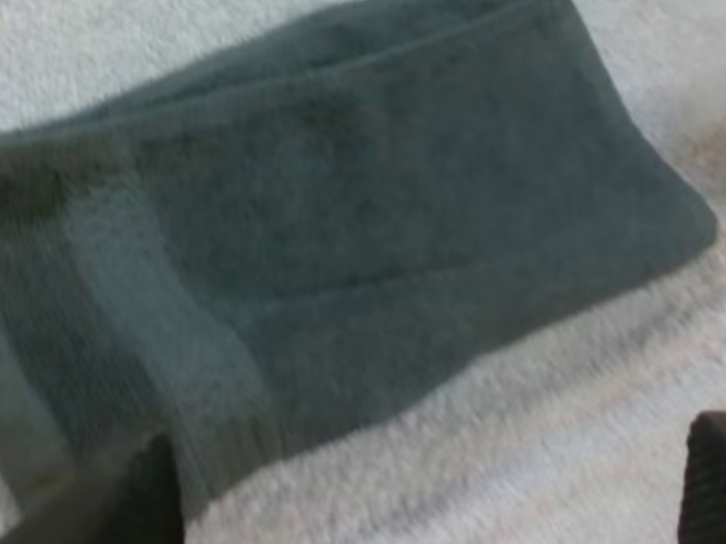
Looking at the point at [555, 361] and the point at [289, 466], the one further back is the point at [555, 361].
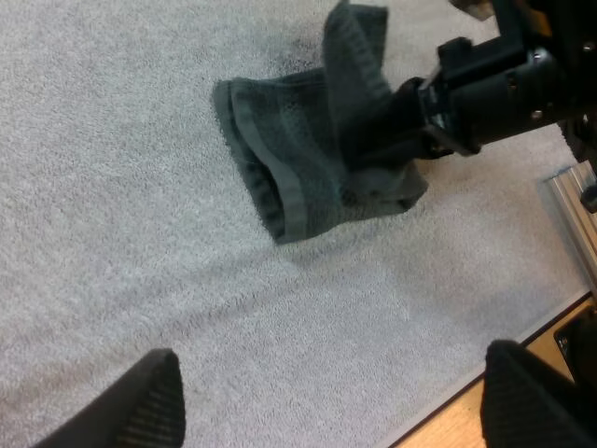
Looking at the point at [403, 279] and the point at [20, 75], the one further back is the point at [403, 279].
